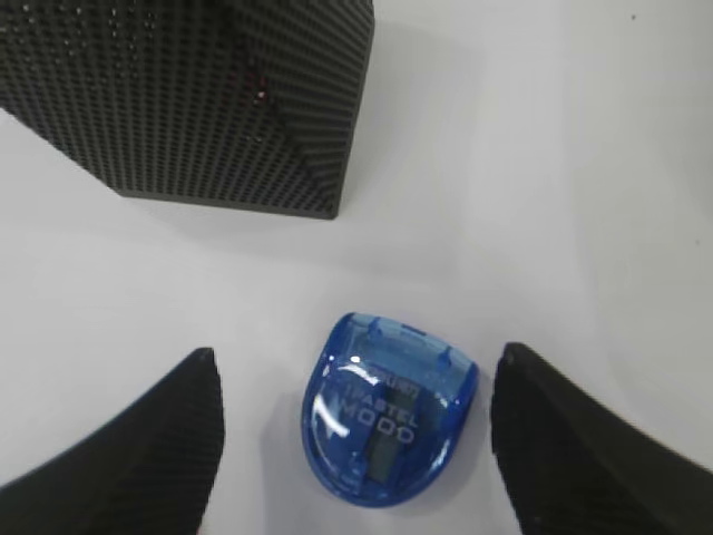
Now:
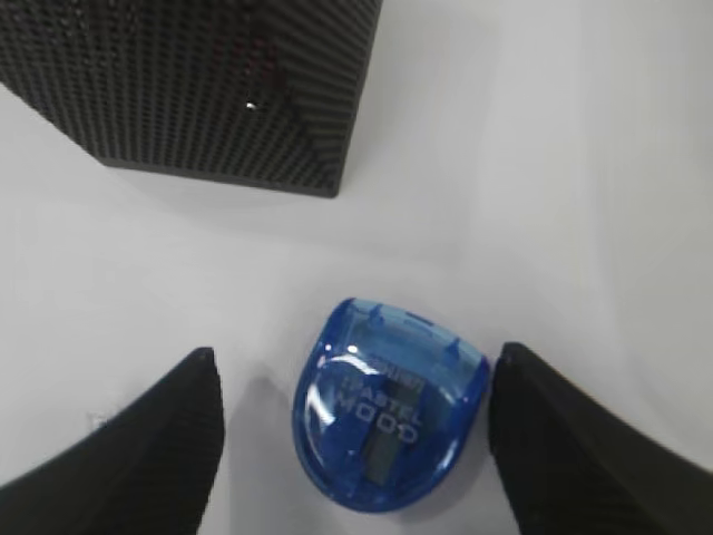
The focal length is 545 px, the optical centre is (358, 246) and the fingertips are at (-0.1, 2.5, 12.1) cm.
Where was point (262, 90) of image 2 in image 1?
[257, 118]
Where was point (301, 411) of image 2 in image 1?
[308, 418]
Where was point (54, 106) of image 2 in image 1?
[63, 135]
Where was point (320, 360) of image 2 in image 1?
[324, 370]
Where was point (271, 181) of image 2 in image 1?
[273, 205]
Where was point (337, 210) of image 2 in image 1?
[336, 231]
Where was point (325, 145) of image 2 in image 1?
[323, 171]
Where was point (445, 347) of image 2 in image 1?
[437, 355]
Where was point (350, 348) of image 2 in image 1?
[353, 358]
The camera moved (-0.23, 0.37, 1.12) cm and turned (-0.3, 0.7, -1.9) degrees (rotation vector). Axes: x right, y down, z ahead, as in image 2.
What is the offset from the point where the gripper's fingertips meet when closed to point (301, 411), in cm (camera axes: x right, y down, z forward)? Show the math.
Match in image 1: (308, 418)
Lens distortion: small
Without the rotation = (308, 418) rotated by (0.3, -0.7, 1.9) degrees = (296, 413)
Shift in x = 296 − 301 = -5 px, too small to triangulate
Estimated depth ≈ 11.5 cm
Right of the camera = (x − centre x) × depth / focal length = (301 − 358) × 11.5 / 545 = -1.2 cm
Down from the camera = (y − centre y) × depth / focal length = (411 − 246) × 11.5 / 545 = 3.5 cm
Offset = (right, down, depth) − fingertips = (-1.2, 3.5, 11.5) − (-0.1, 2.5, 12.1) = (-1.1, 1.0, -0.6) cm
Between the fingers? yes
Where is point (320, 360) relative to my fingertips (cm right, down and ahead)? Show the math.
Match in image 1: (324, 370)
Lens distortion: small
Without the rotation = (324, 370) rotated by (0.3, -0.7, 1.9) degrees = (313, 366)
Shift in x = 313 − 320 = -7 px, too small to triangulate
Estimated depth ≈ 11.8 cm
Right of the camera = (x − centre x) × depth / focal length = (320 − 358) × 11.8 / 545 = -0.8 cm
Down from the camera = (y − centre y) × depth / focal length = (360 − 246) × 11.8 / 545 = 2.5 cm
Offset = (right, down, depth) − fingertips = (-0.8, 2.5, 11.8) − (-0.1, 2.5, 12.1) = (-0.7, 0.0, -0.3) cm
Between the fingers? yes
